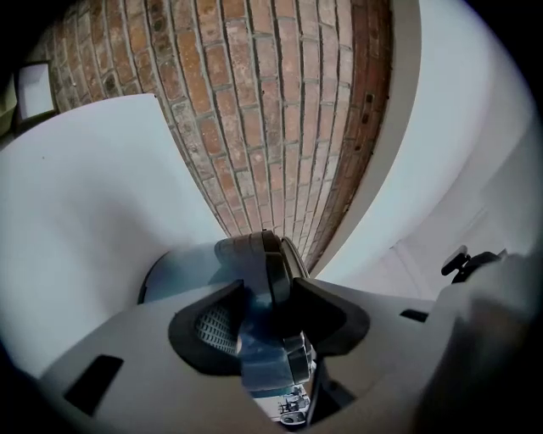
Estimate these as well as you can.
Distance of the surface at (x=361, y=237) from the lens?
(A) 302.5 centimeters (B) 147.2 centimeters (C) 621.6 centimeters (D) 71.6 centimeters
D
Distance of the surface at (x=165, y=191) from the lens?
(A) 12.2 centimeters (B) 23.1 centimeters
B
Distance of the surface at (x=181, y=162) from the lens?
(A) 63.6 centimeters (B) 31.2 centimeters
B
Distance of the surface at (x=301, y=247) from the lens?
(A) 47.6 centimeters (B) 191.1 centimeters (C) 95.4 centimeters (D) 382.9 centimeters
C
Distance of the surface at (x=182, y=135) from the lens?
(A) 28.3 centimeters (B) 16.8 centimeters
A
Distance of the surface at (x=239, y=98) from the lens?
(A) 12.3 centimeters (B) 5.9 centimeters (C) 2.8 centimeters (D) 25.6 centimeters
D
